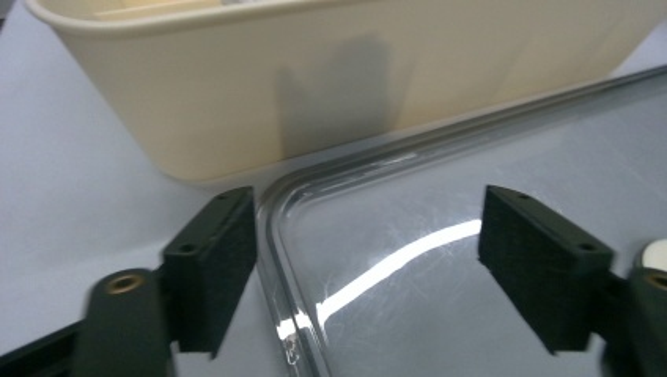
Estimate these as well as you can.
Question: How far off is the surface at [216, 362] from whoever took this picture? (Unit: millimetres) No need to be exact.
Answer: 111 mm

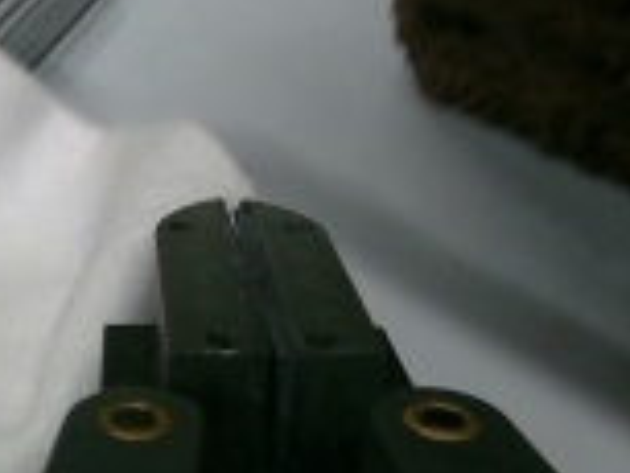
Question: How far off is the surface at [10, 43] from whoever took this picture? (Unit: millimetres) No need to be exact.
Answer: 160 mm

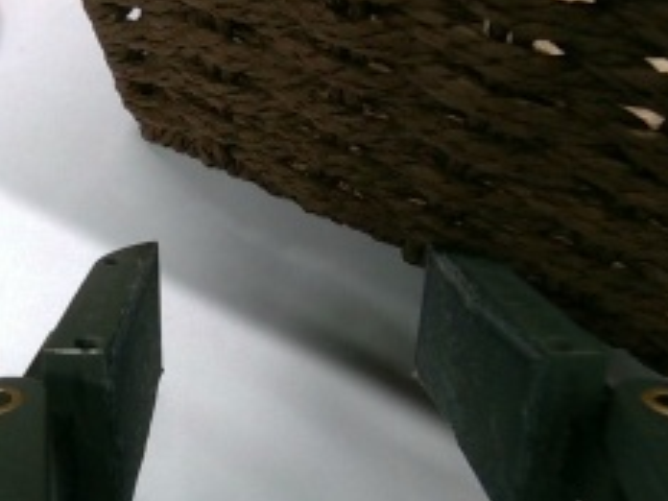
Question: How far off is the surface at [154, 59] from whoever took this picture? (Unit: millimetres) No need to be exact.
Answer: 142 mm

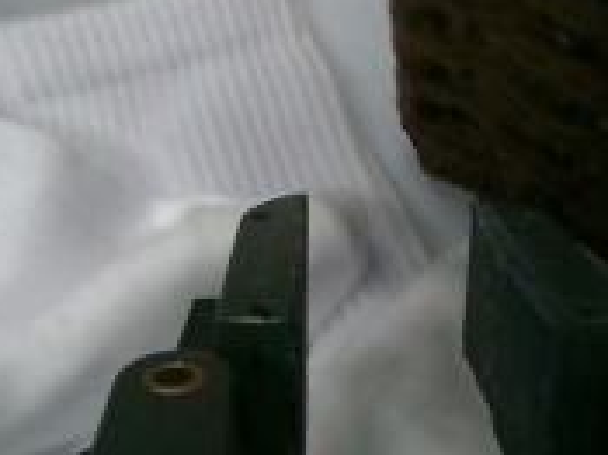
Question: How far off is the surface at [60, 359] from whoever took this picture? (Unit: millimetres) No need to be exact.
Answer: 112 mm

